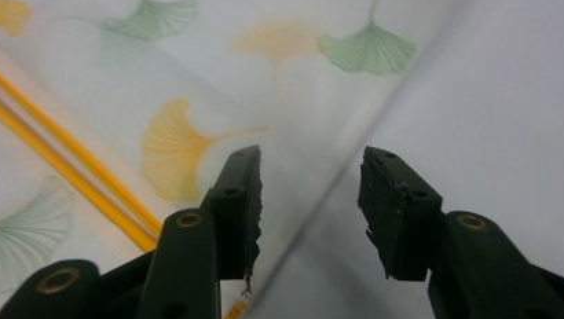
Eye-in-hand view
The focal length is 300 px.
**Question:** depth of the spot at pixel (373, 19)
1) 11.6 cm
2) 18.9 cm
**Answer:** 2

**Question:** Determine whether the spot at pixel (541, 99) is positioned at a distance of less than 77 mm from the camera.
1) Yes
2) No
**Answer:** 2

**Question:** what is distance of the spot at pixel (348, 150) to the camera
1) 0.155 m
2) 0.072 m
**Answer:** 1

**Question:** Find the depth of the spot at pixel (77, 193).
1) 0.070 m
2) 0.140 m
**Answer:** 2

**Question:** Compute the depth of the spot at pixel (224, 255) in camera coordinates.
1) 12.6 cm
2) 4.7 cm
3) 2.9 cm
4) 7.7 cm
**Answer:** 4

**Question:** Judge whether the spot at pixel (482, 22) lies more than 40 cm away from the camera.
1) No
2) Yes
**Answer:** 1

